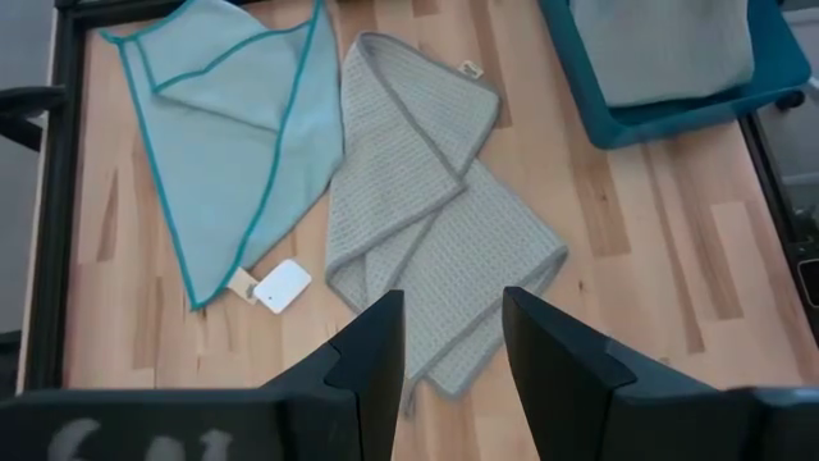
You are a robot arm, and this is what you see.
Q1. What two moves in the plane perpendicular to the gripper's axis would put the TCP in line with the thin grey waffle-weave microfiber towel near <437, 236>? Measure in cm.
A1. 1.3 cm right, 9.0 cm down

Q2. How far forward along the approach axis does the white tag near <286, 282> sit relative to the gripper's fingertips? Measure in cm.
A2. 27.8 cm

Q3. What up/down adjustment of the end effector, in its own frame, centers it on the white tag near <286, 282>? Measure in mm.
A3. 132 mm down

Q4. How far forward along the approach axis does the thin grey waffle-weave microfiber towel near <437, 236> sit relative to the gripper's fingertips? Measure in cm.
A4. 29.9 cm

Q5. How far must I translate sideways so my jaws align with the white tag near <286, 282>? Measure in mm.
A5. 139 mm left

